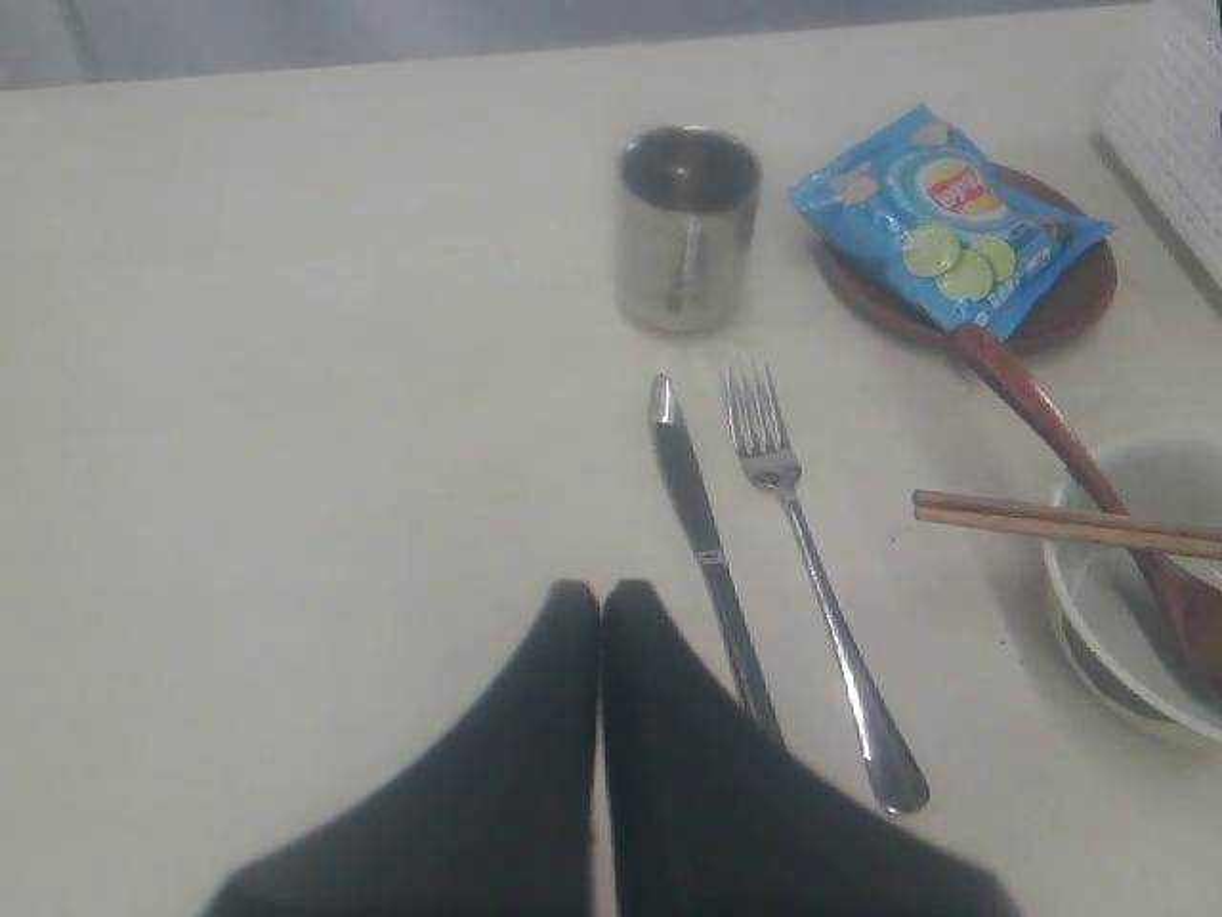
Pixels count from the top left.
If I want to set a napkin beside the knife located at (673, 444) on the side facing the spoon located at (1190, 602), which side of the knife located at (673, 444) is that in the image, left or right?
Right.
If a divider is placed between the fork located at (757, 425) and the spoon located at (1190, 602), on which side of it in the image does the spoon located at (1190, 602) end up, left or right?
Right.
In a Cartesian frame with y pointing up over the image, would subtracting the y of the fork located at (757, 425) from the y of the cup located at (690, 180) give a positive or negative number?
Positive.
